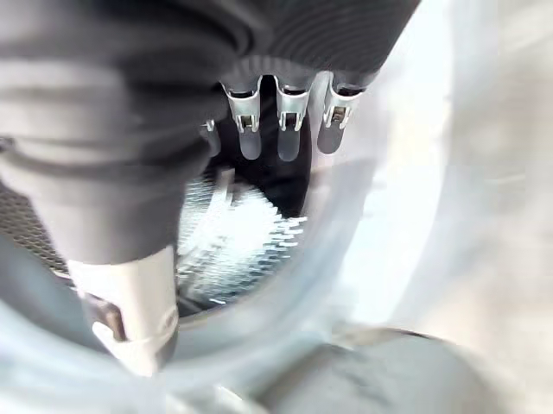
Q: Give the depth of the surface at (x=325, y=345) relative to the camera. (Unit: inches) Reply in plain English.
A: About 9.5 inches.
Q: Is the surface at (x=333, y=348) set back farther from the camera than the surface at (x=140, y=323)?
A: Yes.
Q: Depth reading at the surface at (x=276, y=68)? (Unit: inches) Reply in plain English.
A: Roughly 2.7 inches from the viewpoint.
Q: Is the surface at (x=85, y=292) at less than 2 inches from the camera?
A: No.
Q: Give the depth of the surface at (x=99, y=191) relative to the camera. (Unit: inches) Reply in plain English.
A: That's 2.1 inches.
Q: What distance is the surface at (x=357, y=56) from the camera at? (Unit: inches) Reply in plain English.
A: Looks like 2.7 inches.
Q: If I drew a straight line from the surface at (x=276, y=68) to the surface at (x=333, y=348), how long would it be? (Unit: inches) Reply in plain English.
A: roughly 9.3 inches
